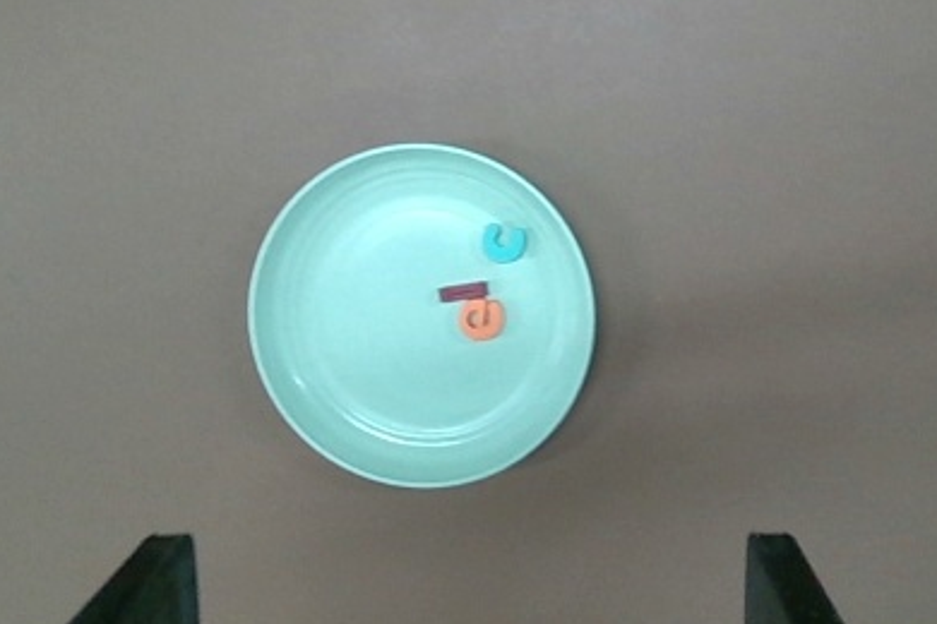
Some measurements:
Work out how far left or right the green plate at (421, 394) is from the claw. Use millimeters. No need to be exact.
=> 56 mm left.
How far forward until the jaws are level with the green plate in millimeters? No need to be exact.
=> Roughly 378 mm.
